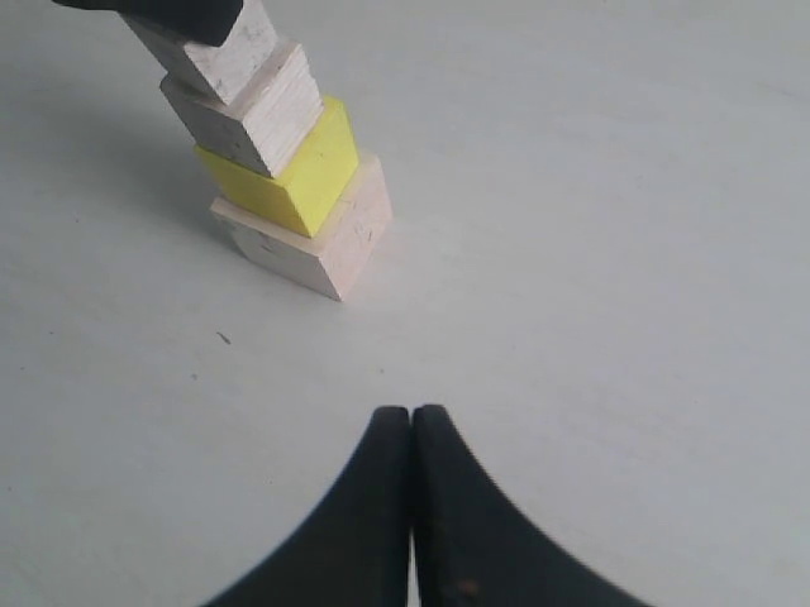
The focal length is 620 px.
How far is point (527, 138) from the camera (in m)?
0.480
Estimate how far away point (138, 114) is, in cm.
53.2
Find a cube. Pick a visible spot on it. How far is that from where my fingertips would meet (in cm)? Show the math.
Where the fingertips would meet: pixel (411, 454), depth ~ 12.0 cm
Cube: pixel (327, 262), depth ~ 38.7 cm
Forward = object depth - fingertip depth = 38.7 - 12.0 = 26.7 cm
Right of the fingertips ~ -4.9 cm
Down from the fingertips ~ -4.4 cm
Straight-line distance = sqrt(forward**2 + right**2 + down**2) = sqrt(26.7**2 + (-4.9)**2 + (-4.4)**2) = 27.5 cm
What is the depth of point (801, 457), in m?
0.369
